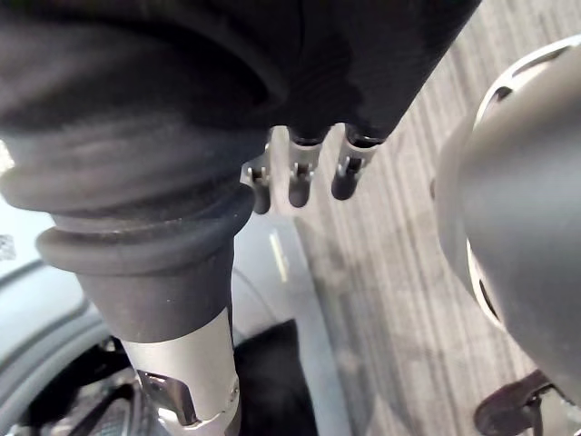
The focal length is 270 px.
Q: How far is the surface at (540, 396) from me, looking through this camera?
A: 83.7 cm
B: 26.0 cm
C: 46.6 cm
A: C
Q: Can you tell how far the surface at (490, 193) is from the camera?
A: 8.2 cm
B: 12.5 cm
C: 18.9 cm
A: B
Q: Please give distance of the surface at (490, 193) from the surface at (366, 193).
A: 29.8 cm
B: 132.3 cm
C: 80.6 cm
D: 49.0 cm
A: D
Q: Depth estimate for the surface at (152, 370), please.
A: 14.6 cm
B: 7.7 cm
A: B
